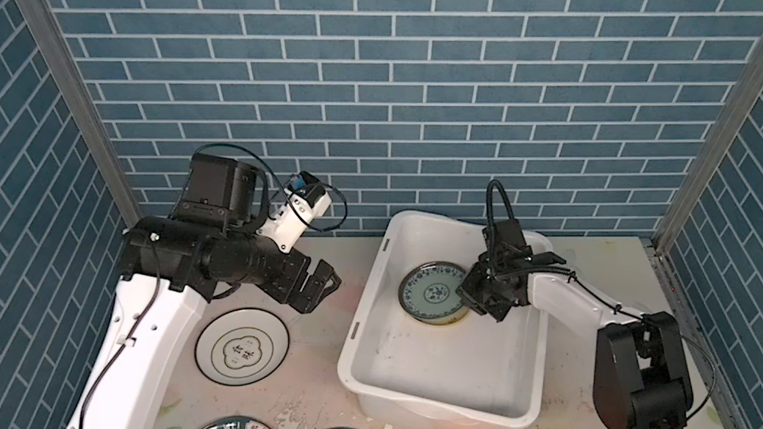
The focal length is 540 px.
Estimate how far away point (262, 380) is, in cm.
97.4
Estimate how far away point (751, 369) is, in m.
0.980
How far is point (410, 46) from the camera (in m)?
0.924
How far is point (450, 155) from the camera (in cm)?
109.8
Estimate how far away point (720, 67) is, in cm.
96.1
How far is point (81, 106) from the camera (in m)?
0.985
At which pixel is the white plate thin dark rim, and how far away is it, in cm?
(244, 345), 104.8 cm
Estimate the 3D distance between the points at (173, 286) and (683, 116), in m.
1.003
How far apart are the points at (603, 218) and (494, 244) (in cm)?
49.7
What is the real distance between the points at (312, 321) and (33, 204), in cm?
51.3
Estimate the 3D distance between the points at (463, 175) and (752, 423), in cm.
71.7
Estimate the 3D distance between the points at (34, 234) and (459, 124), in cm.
76.6
